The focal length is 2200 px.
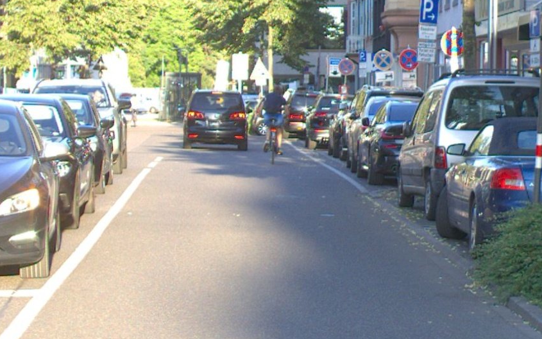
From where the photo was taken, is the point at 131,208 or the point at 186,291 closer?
the point at 186,291

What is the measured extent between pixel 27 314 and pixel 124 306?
3.36 feet

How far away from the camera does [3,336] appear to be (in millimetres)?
13449

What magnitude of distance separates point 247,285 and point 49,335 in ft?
12.9

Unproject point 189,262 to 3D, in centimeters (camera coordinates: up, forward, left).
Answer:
(-80, 1902, 70)

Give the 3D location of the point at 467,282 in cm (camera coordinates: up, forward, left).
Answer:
(-91, 1779, -159)

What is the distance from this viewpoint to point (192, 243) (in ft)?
70.2

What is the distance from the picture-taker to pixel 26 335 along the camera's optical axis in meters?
13.4

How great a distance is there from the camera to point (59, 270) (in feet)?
58.1

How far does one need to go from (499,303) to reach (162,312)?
2.70 meters

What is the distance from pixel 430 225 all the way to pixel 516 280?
7533 mm

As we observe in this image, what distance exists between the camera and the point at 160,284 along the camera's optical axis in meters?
17.0

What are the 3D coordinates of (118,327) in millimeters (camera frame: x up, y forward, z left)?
(-993, 14001, 961)

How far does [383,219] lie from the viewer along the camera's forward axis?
25.3 m

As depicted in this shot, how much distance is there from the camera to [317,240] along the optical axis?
72.0 feet

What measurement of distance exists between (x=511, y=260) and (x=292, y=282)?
6.32 ft

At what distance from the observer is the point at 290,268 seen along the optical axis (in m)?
18.7

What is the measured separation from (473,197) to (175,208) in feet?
15.5

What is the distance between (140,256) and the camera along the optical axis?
19651 mm
